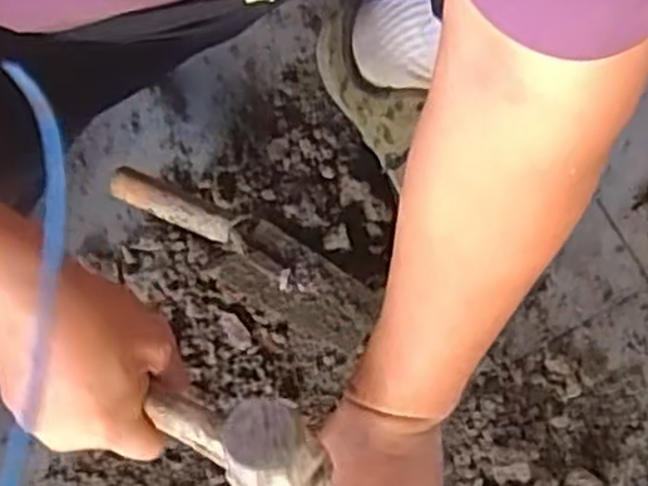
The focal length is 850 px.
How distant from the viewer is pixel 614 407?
674 millimetres

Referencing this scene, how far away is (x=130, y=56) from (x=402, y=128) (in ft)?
0.663

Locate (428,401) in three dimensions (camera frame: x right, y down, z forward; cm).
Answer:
(5.9, 9.0, 48.3)

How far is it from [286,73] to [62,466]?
368mm

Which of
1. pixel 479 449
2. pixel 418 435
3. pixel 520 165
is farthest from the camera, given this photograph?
pixel 479 449

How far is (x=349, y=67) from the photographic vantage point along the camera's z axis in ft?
2.151

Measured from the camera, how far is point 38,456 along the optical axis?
638 mm

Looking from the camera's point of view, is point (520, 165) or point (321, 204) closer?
point (520, 165)

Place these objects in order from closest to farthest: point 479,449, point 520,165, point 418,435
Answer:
point 520,165 < point 418,435 < point 479,449

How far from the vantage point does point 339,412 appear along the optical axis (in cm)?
51.5

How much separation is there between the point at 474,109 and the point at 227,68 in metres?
0.391

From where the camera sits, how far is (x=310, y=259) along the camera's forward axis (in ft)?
2.175

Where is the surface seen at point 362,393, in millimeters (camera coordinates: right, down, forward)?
(23, 90, 503)

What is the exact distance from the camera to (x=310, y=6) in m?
0.738

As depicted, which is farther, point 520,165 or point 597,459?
point 597,459

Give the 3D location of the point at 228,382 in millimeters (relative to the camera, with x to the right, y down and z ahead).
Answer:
(-75, 110, 662)

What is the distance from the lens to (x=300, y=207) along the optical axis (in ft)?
2.248

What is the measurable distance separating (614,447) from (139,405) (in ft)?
1.317

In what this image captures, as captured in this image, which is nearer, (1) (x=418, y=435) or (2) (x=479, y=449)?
(1) (x=418, y=435)

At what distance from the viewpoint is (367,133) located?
2.180 feet

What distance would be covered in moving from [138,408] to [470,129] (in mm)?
220

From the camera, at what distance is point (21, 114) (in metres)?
0.538

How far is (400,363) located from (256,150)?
290 mm
